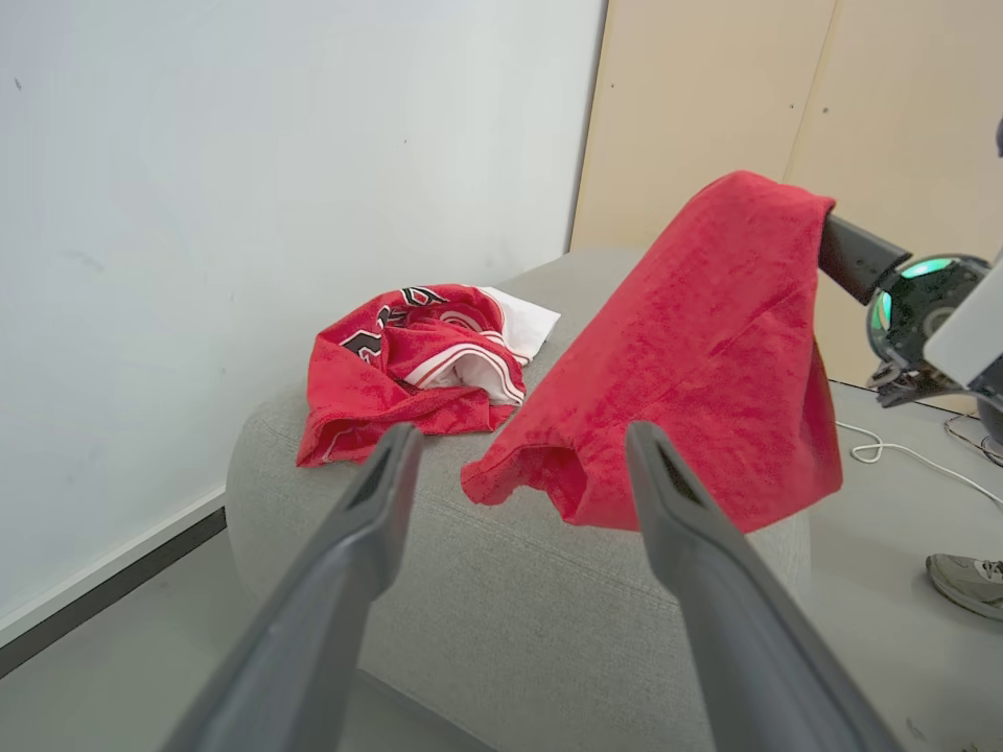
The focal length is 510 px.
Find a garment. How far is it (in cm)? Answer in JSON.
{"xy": [419, 361], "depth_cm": 45.0}
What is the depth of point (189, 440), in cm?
69.1
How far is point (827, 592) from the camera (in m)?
0.80
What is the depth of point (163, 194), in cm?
56.2
